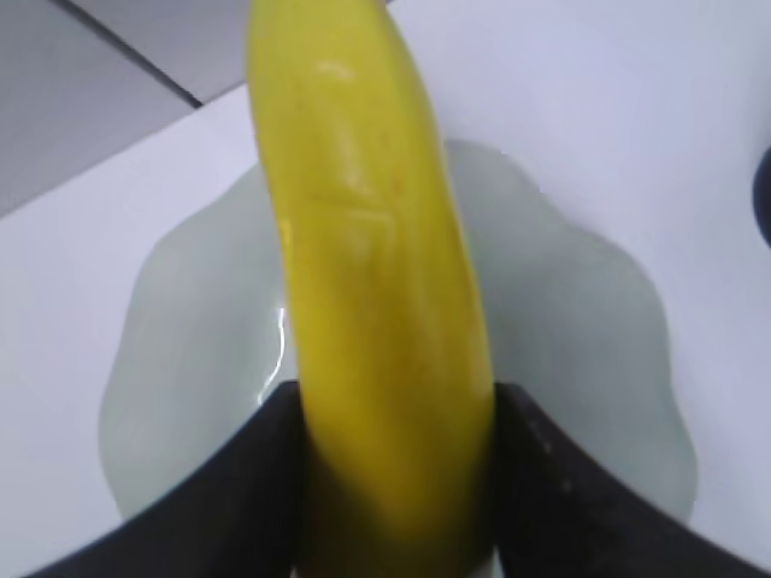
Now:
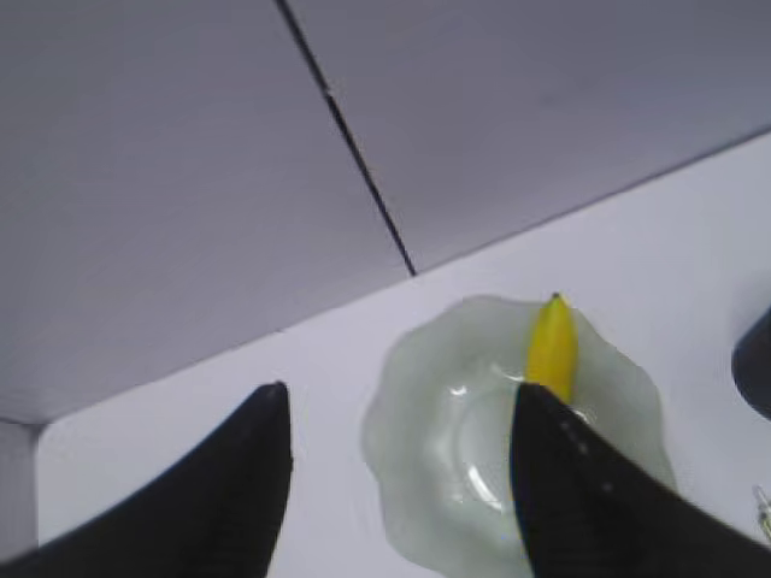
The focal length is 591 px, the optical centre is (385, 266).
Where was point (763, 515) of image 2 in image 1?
out of view
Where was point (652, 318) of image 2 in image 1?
[632, 156]
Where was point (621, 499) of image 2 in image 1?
on the gripper
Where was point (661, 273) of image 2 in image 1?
[646, 74]
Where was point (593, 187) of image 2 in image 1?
out of view
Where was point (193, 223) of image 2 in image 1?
out of view
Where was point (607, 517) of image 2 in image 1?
on the gripper
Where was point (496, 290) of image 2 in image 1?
hidden
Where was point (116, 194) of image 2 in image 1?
out of view
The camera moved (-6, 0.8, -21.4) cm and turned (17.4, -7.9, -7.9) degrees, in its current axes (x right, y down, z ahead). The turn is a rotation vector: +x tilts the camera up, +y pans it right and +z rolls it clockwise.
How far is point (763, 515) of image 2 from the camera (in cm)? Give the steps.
Match in image 1: out of view, so can't triangulate
Estimated depth ≈ 40.1 cm
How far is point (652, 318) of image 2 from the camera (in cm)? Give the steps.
Match in image 1: (632, 156)
Lens distortion: small
Without the rotation = (632, 156) rotated by (-17.4, 7.9, 7.9) degrees = (735, 379)
Shift in x = 735 − 652 = 83 px
Pixels from centre = 735 − 385 = 350 px
Depth = (focal length × move right − pixels from centre × move ahead) / shift = (591 × (-6) − 350 × (-21.4)) / 83 = (-3546 − (-7490)) / 83 = 3944 / 83 = 47.5 cm
